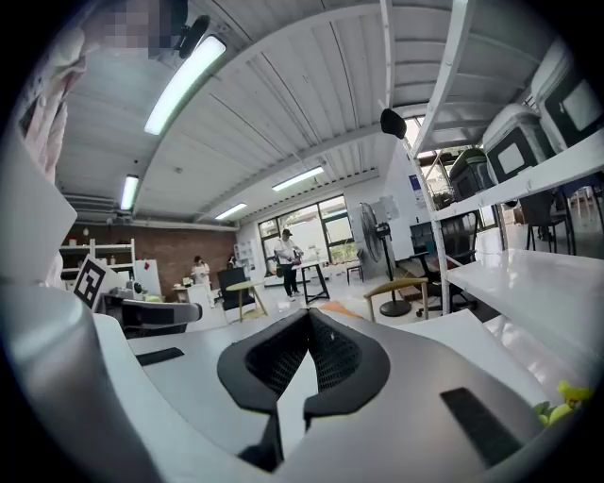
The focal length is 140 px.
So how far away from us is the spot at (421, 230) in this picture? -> 9.8 ft.
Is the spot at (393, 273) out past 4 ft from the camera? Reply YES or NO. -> YES.
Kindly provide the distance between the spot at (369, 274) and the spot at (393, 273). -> 2.0 ft.
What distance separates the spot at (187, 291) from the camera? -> 8.2 ft.
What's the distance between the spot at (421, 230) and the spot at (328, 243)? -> 8.6 ft.
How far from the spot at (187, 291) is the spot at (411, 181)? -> 20.4 ft.
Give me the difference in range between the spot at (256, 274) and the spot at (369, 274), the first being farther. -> 4.7 ft.
